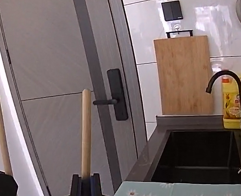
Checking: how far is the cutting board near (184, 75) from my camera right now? I'd estimate 100 centimetres.
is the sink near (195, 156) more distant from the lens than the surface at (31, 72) no
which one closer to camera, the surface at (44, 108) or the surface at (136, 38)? The surface at (136, 38) is nearer the lens.
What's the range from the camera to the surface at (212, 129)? Close to 95 centimetres.
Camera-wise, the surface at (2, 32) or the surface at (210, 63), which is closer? The surface at (210, 63), it seems.
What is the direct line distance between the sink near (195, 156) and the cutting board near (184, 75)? 38 centimetres or so.
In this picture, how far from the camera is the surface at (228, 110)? I'd say 92 centimetres.
